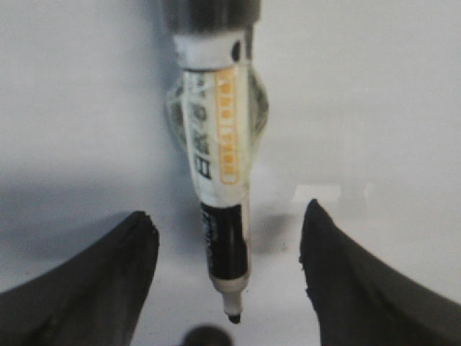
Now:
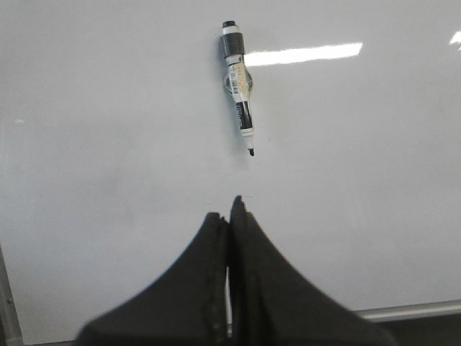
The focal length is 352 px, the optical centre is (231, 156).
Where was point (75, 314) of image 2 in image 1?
out of view
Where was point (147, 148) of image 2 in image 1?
out of view
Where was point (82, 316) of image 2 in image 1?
out of view
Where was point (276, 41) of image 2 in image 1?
out of view
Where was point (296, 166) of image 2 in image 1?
hidden
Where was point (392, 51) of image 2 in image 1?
out of view
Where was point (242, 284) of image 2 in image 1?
on the gripper
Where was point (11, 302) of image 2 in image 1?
out of view
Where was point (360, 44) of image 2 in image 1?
out of view
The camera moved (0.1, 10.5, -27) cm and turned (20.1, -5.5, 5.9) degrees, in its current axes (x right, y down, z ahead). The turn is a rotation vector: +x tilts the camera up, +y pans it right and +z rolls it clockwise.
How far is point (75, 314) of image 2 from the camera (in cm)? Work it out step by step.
In image 1: out of view, so can't triangulate
Depth ≈ 42.7 cm
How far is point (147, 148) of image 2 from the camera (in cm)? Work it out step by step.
In image 1: out of view, so can't triangulate
Depth ≈ 39.3 cm
